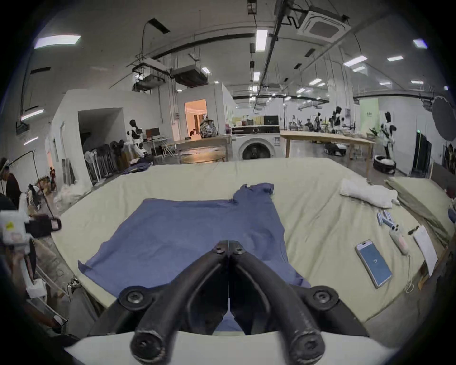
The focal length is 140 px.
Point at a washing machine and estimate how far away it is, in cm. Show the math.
Position in the image: (252, 142)
Opposite edges: (231, 144), (280, 140)
Size in the image = √((280 - 231)² + (144 - 140)²) = 49 px
Real size ≈ 59.3 cm
Distance = focal length × real size / size in the image = 140 × 59.3 / 49 = 169.4 cm
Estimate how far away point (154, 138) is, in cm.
526.5
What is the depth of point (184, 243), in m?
0.361
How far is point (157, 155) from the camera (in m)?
5.215
